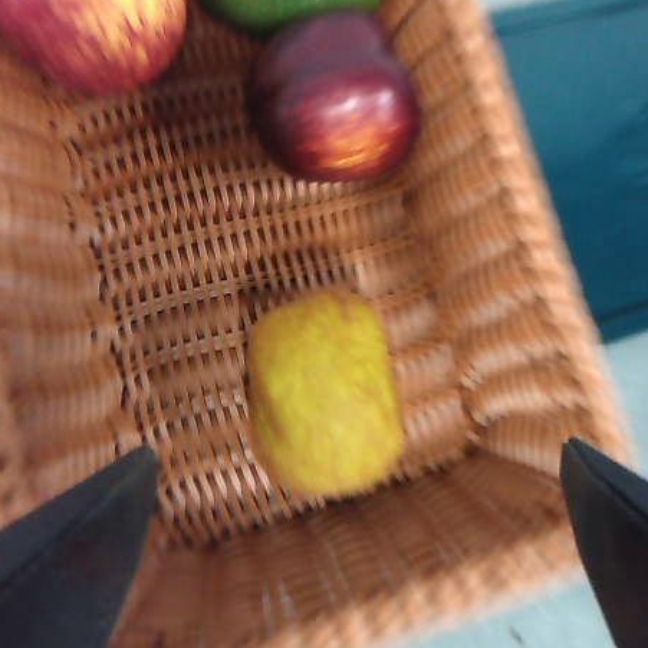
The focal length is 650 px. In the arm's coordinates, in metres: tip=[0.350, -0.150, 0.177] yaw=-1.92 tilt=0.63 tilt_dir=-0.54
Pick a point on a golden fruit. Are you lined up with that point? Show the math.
Golden fruit: at (322, 390)
Where the gripper would land, going straight down: (328, 467)
Gap right in the picture: about -0.003 m
Gap up in the picture: about 0.025 m
Picture right, in the arm's axes = (cos(yaw), sin(yaw)) = (cos(-1.92), sin(-1.92)) = (-0.342, -0.940)
Picture up, in the arm's axes = (-sin(yaw), cos(yaw)) = (0.940, -0.342)
Move = gap right * picture right + gap up * picture up = -0.003 * (-0.342, -0.940) + 0.025 * (0.940, -0.342) = (0.025, -0.006) m
Target = tip + move = (0.350, -0.150) + (0.025, -0.006) = (0.375, -0.156) m
Distance to move = sqrt(0.025^2 + (-0.006)^2) = 0.026 m
Lined up (within 0.02 m)? 0.026 >= 0.02, so no
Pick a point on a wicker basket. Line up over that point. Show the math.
Wicker basket: at (466, 318)
Where the gripper would land, going straight down: (328, 467)
Gap right in the picture: about 0.058 m
Gap up in the picture: about 0.058 m
Picture right, in the arm's axes = (cos(yaw), sin(yaw)) = (cos(-1.92), sin(-1.92)) = (-0.342, -0.940)
Picture up, in the arm's axes = (-sin(yaw), cos(yaw)) = (0.940, -0.342)
Move = gap right * picture right + gap up * picture up = 0.058 * (-0.342, -0.940) + 0.058 * (0.940, -0.342) = (0.035, -0.074) m
Target = tip + move = (0.350, -0.150) + (0.035, -0.074) = (0.385, -0.224) m
Distance to move = sqrt(0.035^2 + (-0.074)^2) = 0.082 m
Already lined up (within 0.02 m)? 0.082 >= 0.02, so no
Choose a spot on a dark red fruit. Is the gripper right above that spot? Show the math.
Dark red fruit: at (334, 95)
Where the gripper would land, going straight down: (328, 467)
Gap right in the picture: about 0.000 m
Gap up in the picture: about 0.126 m
Picture right, in the arm's axes = (cos(yaw), sin(yaw)) = (cos(-1.92), sin(-1.92)) = (-0.342, -0.940)
Picture up, in the arm's axes = (-sin(yaw), cos(yaw)) = (0.940, -0.342)
Move = gap right * picture right + gap up * picture up = 0.000 * (-0.342, -0.940) + 0.126 * (0.940, -0.342) = (0.118, -0.043) m
Target = tip + move = (0.350, -0.150) + (0.118, -0.043) = (0.468, -0.193) m
Distance to move = sqrt(0.118^2 + (-0.043)^2) = 0.126 m
Lined up (within 0.02 m)? 0.126 >= 0.02, so no
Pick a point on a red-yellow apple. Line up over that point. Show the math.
Red-yellow apple: at (78, 9)
Where the gripper would land, going straight down: (328, 467)
Gap right in the picture: about -0.085 m
Gap up in the picture: about 0.145 m
Picture right, in the arm's axes = (cos(yaw), sin(yaw)) = (cos(-1.92), sin(-1.92)) = (-0.342, -0.940)
Picture up, in the arm's axes = (-sin(yaw), cos(yaw)) = (0.940, -0.342)
Move = gap right * picture right + gap up * picture up = -0.085 * (-0.342, -0.940) + 0.145 * (0.940, -0.342) = (0.165, 0.030) m
Target = tip + move = (0.350, -0.150) + (0.165, 0.030) = (0.515, -0.120) m
Distance to move = sqrt(0.165^2 + 0.030^2) = 0.168 m
Already lined up (within 0.02 m)? 0.168 >= 0.02, so no
